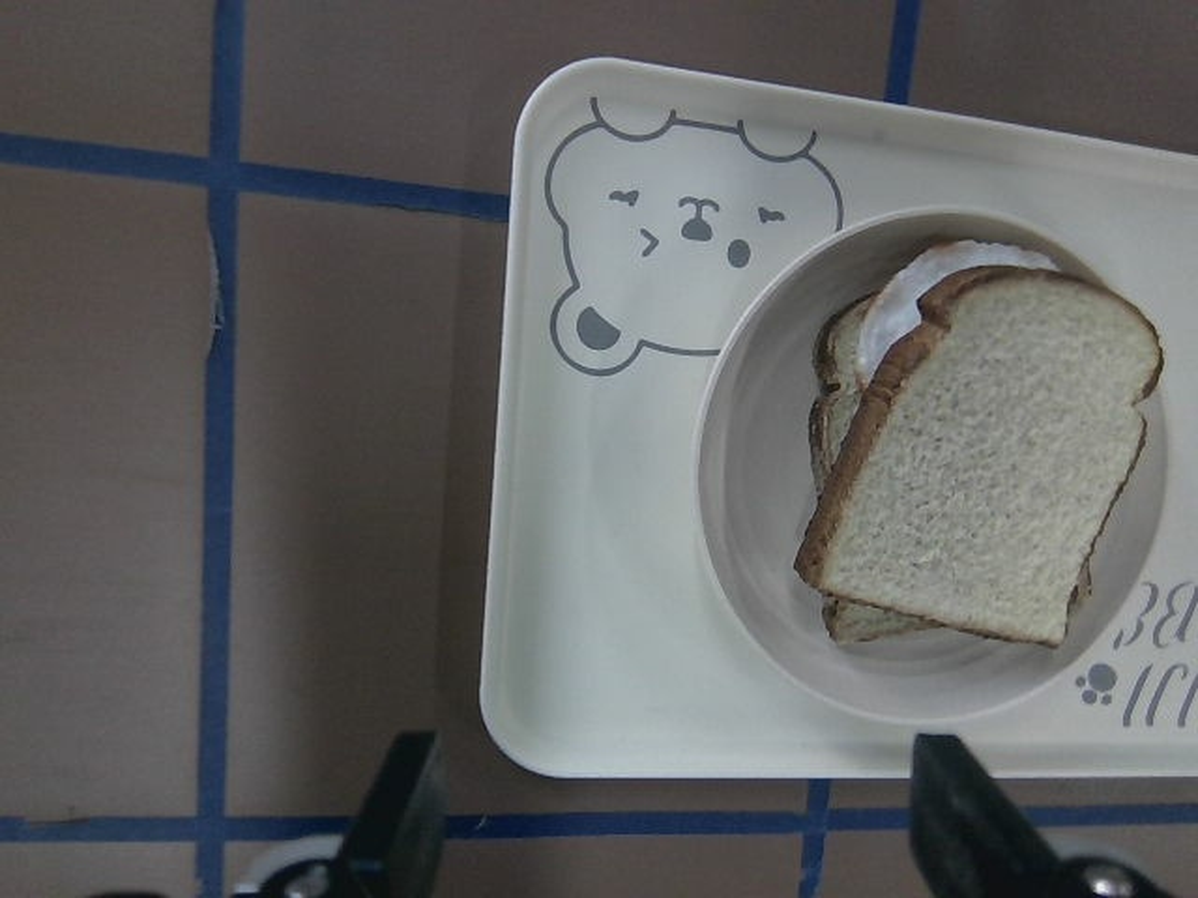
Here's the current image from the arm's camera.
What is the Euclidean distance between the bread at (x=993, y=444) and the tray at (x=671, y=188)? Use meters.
0.154 m.
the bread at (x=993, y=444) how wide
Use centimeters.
9.9 cm.
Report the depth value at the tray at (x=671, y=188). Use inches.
13.5 in.
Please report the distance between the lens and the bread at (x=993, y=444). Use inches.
11.8 in.
